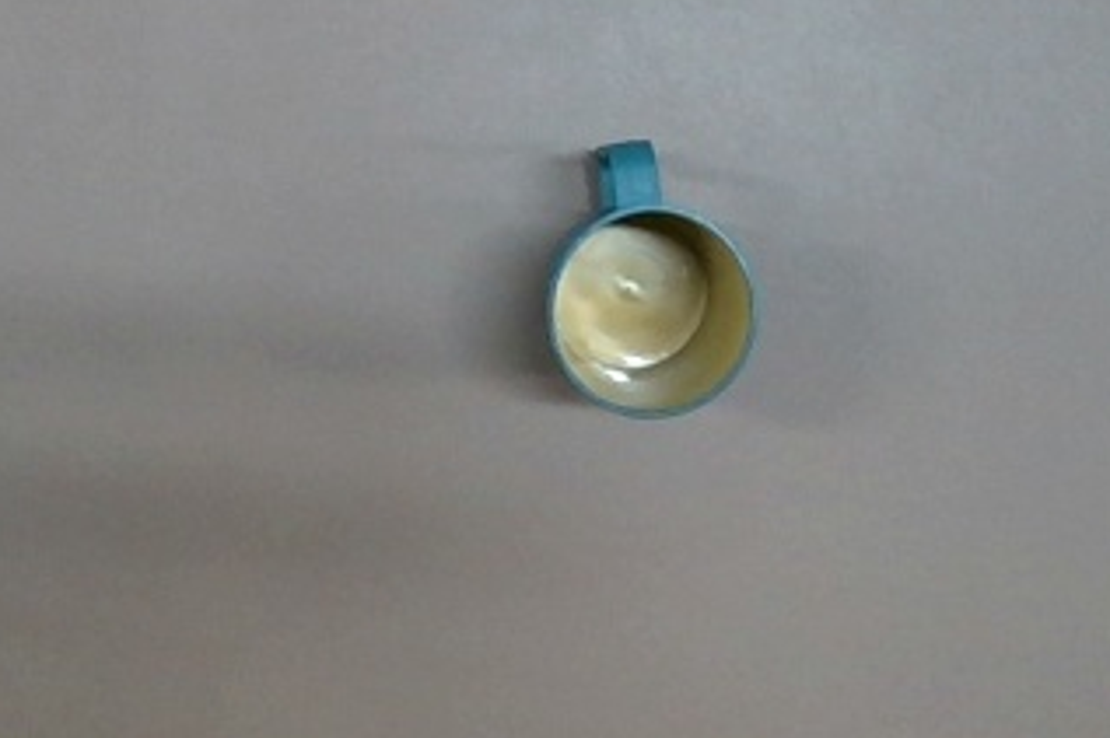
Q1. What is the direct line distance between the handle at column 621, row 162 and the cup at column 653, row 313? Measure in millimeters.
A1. 73 mm

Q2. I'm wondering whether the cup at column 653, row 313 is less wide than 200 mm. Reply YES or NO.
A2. YES

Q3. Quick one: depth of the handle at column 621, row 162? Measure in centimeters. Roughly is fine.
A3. 58 cm

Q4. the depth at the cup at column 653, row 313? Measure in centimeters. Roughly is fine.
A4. 61 cm

